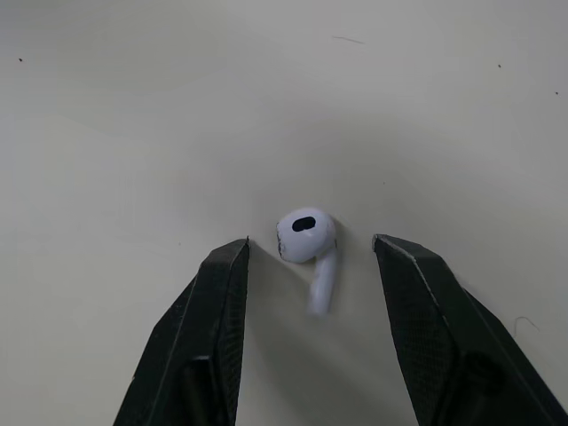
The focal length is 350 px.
From the viewpoint of this photo, the loose earbud located at column 305, row 235 is 9 cm away.
Along the camera's viewing axis, the spot at pixel column 381, row 232 is 10 cm out.
In camera coordinates, the spot at pixel column 352, row 315 has a depth of 10 cm.
Relative to the camera, the spot at pixel column 329, row 234 sits at a depth of 10 cm.
